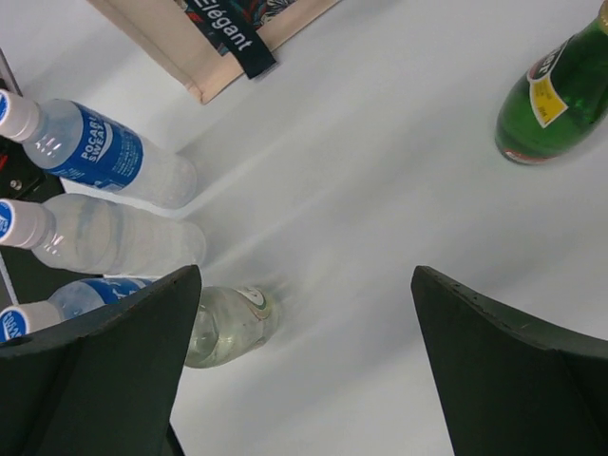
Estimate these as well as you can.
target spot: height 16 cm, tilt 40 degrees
Say the depth of the spot at (x=535, y=259). roughly 33.5 centimeters
depth from camera for the spot at (x=268, y=424) roughly 37.7 centimeters
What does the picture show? Two dark gripper fingers are over a pale grey surface with several clear bottles on the left, a green bottle at the upper right and a tan item with a black label at the top.
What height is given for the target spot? The target spot's height is given as 16 cm.
Which object, the spot at (x=447, y=66) or the spot at (x=175, y=146), has more distance to the camera? the spot at (x=175, y=146)
55 centimeters: is the table at (x=306, y=271) farther than that from the camera? no
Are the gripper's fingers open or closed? Open
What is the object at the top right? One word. Bottle
